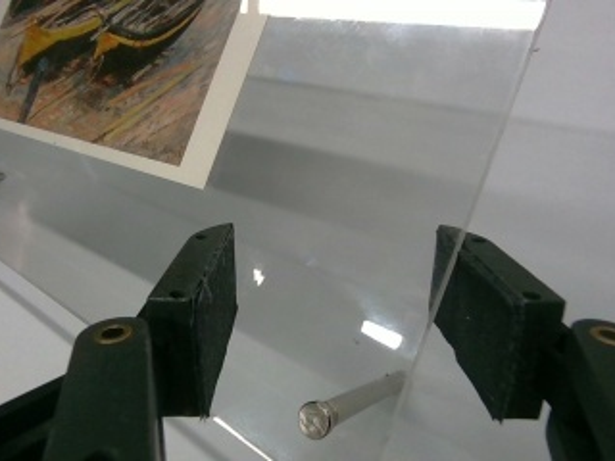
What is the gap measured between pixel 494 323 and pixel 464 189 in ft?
0.425

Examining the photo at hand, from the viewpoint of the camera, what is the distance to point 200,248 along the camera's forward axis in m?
0.092

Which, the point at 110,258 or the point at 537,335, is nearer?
the point at 537,335

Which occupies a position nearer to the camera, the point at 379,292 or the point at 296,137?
the point at 379,292

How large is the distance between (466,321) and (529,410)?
0.019 meters

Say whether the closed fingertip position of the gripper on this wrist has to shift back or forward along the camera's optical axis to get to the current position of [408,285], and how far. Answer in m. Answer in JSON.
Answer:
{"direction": "forward", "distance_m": 0.059}

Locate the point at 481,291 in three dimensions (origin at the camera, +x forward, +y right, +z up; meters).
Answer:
(0.081, 0.034, -0.012)

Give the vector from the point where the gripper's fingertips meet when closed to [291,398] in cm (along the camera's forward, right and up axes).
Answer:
(4.0, -1.3, -5.5)

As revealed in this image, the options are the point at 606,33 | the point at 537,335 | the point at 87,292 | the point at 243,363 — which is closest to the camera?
the point at 537,335

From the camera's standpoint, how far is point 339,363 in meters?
0.159

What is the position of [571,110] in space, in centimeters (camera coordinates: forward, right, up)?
(21.5, 13.6, 6.2)

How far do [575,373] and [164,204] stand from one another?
213 millimetres

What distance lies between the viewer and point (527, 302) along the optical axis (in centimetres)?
7.0

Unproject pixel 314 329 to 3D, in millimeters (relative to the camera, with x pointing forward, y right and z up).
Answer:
(171, 3, -40)

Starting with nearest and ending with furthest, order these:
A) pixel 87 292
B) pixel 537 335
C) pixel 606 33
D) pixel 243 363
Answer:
pixel 537 335, pixel 243 363, pixel 87 292, pixel 606 33

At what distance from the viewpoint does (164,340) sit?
2.82 inches

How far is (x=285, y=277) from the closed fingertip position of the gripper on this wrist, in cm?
8.0

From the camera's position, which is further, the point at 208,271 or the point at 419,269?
the point at 419,269

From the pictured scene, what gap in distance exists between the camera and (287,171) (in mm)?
227

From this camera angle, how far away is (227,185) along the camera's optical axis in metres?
0.232

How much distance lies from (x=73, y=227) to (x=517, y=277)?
0.790 ft

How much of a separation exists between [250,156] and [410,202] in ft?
0.319

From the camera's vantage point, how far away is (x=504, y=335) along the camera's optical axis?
2.87 inches

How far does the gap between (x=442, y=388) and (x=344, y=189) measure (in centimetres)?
10.4

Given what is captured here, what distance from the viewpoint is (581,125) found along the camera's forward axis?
20.7 cm

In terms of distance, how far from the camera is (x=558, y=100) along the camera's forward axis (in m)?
0.222

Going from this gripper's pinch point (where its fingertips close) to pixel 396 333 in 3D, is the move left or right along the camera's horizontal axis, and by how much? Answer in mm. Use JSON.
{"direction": "right", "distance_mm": 27}
